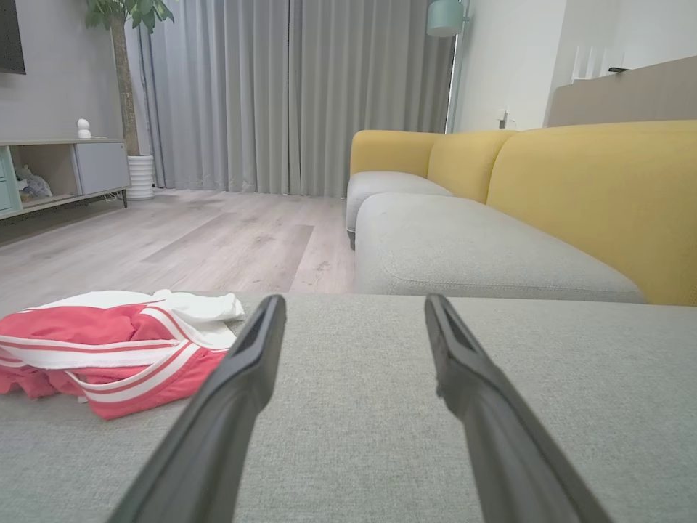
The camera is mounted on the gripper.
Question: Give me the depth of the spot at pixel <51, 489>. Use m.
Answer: 0.2 m

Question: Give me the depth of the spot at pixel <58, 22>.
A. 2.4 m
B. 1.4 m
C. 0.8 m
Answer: A.

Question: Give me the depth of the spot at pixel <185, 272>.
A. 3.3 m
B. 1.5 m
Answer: B.

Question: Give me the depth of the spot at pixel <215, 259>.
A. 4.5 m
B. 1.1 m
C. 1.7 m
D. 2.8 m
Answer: C.

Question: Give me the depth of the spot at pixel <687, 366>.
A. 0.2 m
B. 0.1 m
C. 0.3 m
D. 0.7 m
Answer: C.

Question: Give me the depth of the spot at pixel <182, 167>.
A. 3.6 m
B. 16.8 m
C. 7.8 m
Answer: A.

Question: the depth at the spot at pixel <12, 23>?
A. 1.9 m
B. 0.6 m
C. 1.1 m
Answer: A.

